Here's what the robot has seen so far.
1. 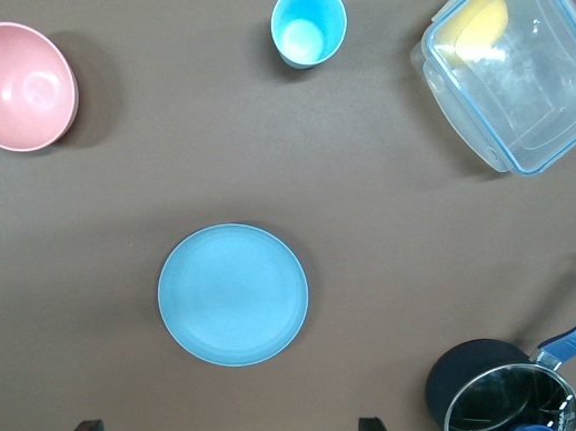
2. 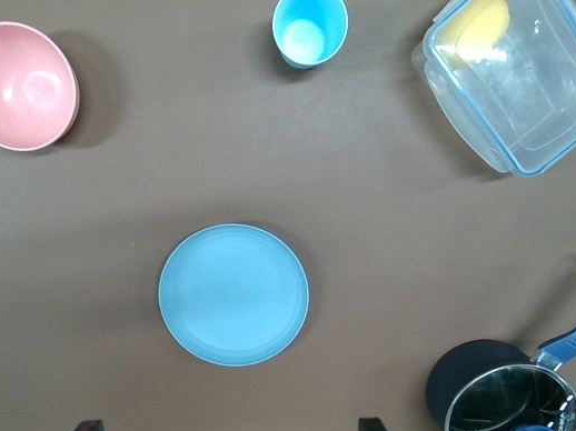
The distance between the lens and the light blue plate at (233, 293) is 0.592 meters.
